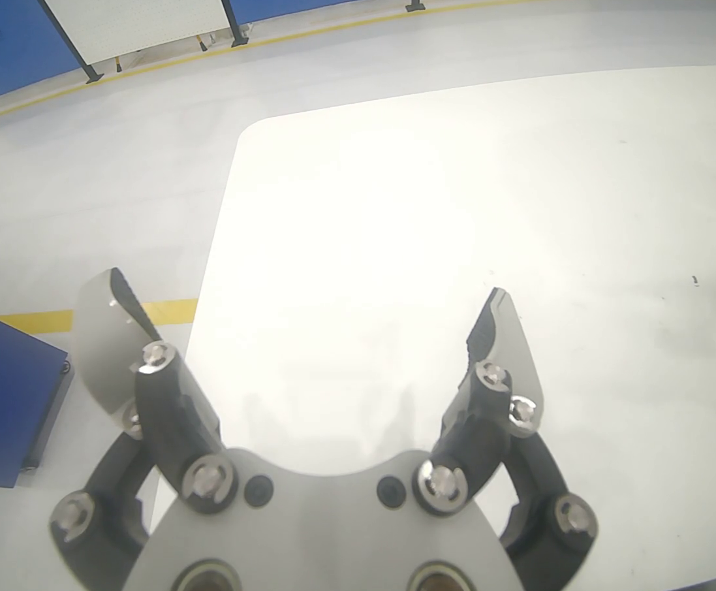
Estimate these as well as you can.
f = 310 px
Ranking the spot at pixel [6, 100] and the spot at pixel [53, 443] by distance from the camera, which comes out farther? The spot at pixel [6, 100], by depth.
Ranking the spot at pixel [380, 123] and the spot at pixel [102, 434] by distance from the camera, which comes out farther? The spot at pixel [102, 434], by depth.
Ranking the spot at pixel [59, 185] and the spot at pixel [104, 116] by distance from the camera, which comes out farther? The spot at pixel [104, 116], by depth.
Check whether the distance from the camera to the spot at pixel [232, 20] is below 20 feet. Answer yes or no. yes
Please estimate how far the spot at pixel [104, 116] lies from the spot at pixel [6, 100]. I'd say 7.0 feet.
